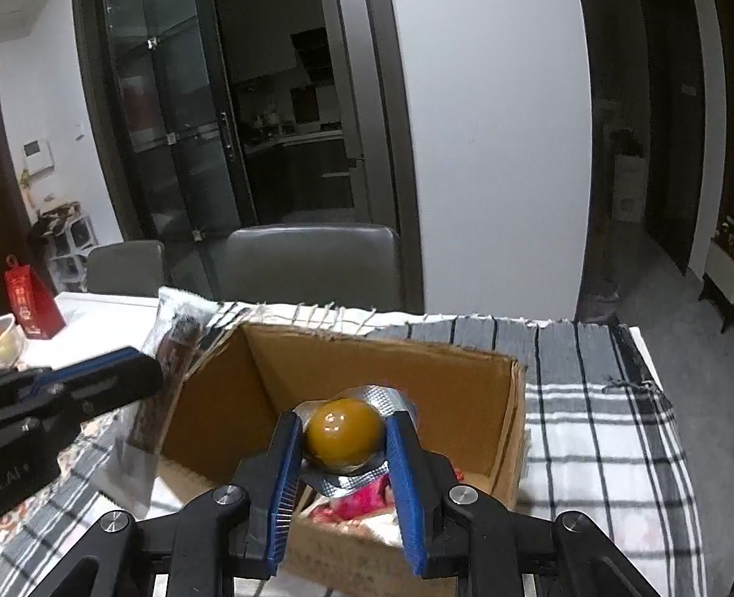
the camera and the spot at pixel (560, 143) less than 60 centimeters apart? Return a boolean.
false

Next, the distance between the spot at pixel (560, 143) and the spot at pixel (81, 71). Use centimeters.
217.4 centimeters

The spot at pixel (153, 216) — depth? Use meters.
1.794 meters

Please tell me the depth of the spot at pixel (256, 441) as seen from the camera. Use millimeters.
349 millimeters

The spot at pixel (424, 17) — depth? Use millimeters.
943 millimeters

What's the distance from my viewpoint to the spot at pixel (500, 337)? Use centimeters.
50.6 centimeters

